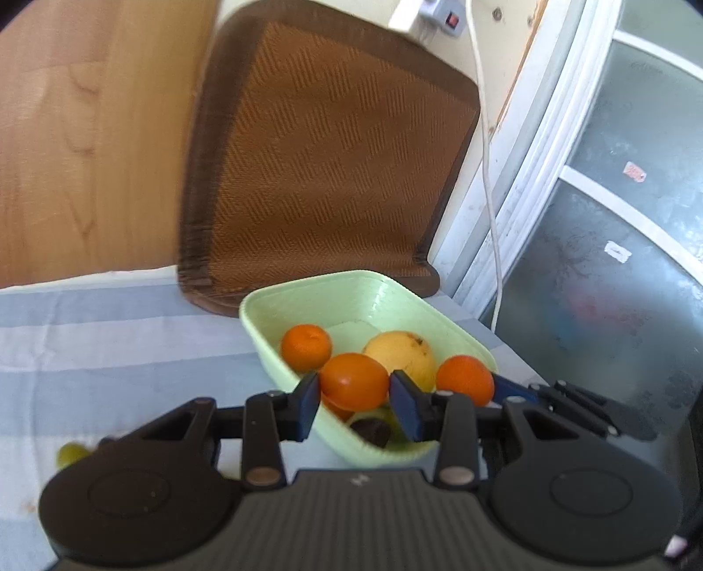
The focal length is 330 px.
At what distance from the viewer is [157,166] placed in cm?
24.6

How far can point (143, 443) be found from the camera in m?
0.062

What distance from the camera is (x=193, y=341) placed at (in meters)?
0.257

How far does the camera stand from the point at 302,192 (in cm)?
34.0

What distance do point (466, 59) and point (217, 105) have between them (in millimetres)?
339

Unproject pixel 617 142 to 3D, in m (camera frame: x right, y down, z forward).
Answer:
(0.375, -0.232, 0.322)

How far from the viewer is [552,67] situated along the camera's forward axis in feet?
1.200

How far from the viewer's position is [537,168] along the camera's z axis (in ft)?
1.391

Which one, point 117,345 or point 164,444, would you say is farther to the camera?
point 117,345

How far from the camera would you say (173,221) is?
0.958 ft

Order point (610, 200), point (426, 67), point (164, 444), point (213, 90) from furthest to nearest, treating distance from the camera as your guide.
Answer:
point (610, 200) > point (426, 67) > point (213, 90) > point (164, 444)

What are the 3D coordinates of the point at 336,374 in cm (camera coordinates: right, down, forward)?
(-1.1, 3.3, 14.7)

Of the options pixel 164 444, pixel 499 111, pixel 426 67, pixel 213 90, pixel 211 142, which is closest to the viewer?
pixel 164 444

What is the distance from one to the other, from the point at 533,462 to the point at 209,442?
0.081 m

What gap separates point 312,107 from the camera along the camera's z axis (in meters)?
0.279

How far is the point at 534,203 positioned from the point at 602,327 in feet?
0.711

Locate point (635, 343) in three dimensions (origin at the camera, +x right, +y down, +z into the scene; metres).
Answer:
(0.396, 0.059, 0.344)

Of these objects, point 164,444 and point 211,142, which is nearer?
point 164,444

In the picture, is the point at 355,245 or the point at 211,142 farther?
the point at 355,245

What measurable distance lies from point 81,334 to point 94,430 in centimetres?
10.3

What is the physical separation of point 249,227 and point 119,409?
0.764ft

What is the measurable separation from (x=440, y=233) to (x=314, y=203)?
27.6 cm

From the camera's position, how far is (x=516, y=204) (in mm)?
468
